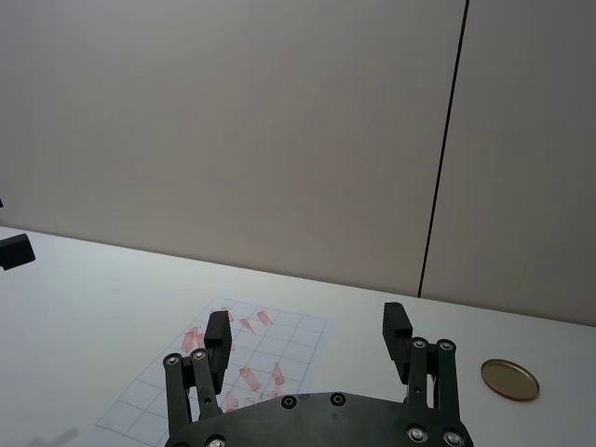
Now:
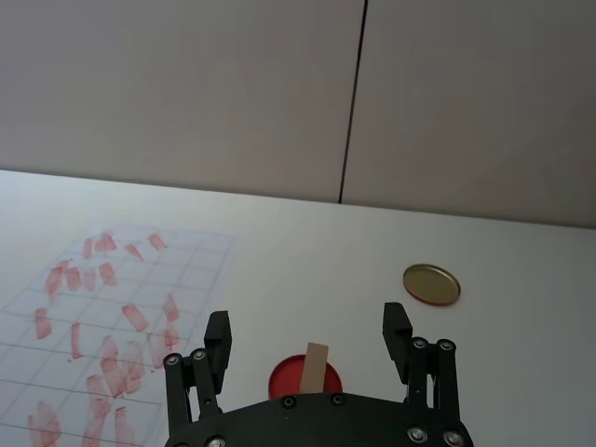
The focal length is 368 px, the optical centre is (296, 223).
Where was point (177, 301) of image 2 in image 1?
[282, 369]
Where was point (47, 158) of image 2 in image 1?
[181, 244]
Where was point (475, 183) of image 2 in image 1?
[550, 287]
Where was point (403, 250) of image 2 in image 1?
[480, 345]
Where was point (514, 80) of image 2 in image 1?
[579, 200]
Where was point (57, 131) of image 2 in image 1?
[193, 225]
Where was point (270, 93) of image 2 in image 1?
[363, 204]
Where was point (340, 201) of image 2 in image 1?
[419, 295]
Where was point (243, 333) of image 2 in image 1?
hidden
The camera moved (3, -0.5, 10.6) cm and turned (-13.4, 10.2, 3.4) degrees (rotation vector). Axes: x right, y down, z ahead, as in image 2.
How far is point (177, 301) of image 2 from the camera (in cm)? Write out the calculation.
Match in image 1: (282, 369)
Lens distortion: small
Corrected for the turn = (282, 369) rotated by (13.4, -10.2, -3.4) degrees = (224, 280)
Disparity in x = 224 - 177 = 47 px
Pixels from centre = 224 - 296 = -72 px
Depth = (focal length × move right - pixels from centre × move ahead) / disparity = (368 × 3 - (-72) × 10.6) / 47 = (1104 - (-763.2)) / 47 = 1867.2 / 47 = 39.7 cm
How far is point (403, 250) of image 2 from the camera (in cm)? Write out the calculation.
Match in image 1: (480, 345)
Lens distortion: small
Corrected for the turn = (480, 345) rotated by (13.4, -10.2, -3.4) degrees = (402, 242)
Disparity in y = 242 - 250 = -8 px, too small to triangulate
Depth by eye ≈ 48.2 cm
